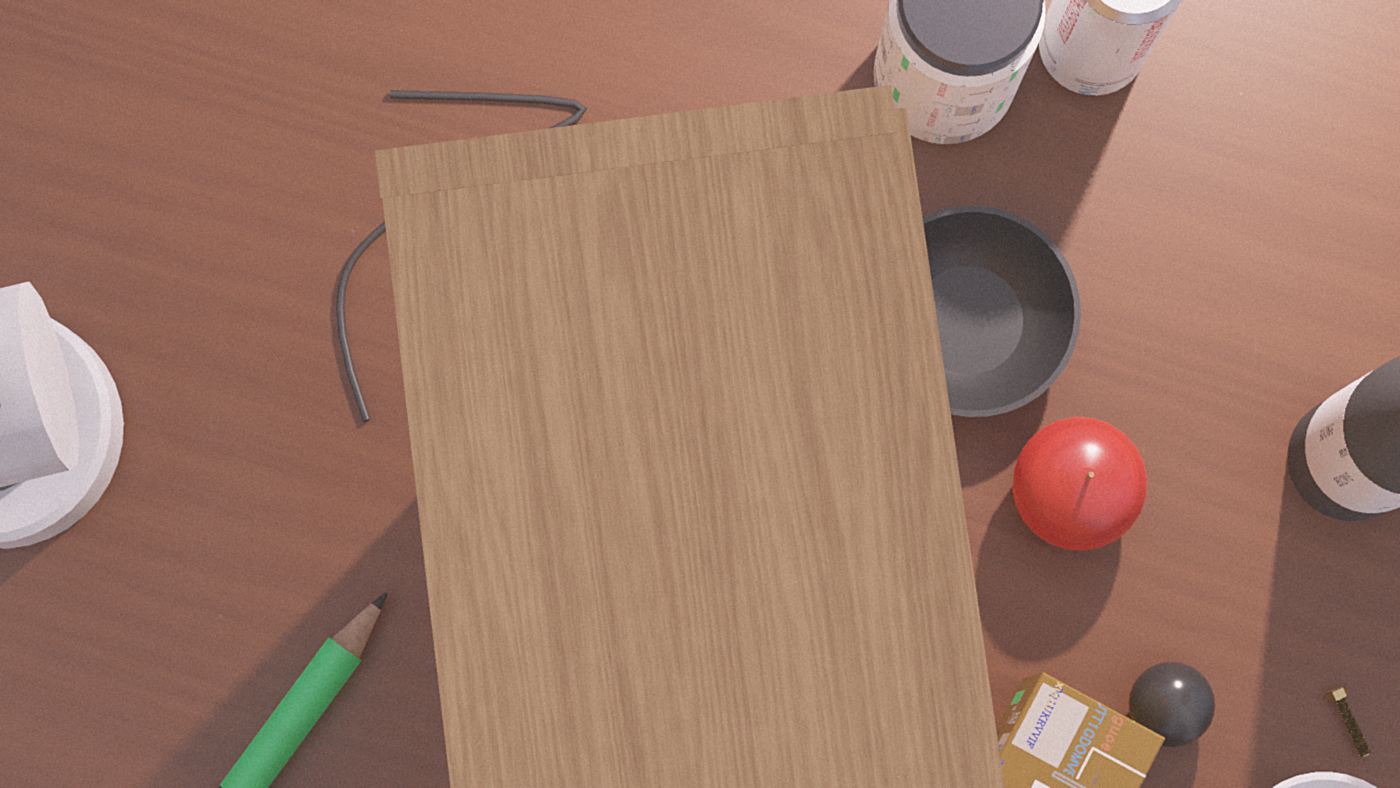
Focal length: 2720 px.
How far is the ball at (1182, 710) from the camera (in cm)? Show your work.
Real size ≈ 3.9 cm
Endpoints: (1140, 674), (1206, 730)
Size in the image = √((1206 - 1140)² + (730 - 674)²) = 87 px
Distance = focal length × real size / size in the image = 2720 × 3.9 / 87 = 121.9 cm
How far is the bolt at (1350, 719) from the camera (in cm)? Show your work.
Real size ≈ 3.4 cm
Endpoints: (1335, 689), (1367, 754)
Size in the image = √((1367 - 1335)² + (754 - 689)²) = 72 px
Distance = focal length × real size / size in the image = 2720 × 3.4 / 72 = 128.4 cm
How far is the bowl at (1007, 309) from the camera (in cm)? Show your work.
Real size ≈ 9.5 cm
Endpoints: (993, 208), (1022, 405)
Size in the image = √((1022 - 993)² + (405 - 208)²) = 199 px
Distance = focal length × real size / size in the image = 2720 × 9.5 / 199 = 129.8 cm
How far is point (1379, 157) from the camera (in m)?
1.328
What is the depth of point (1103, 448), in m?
1.253
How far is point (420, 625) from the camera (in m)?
1.296
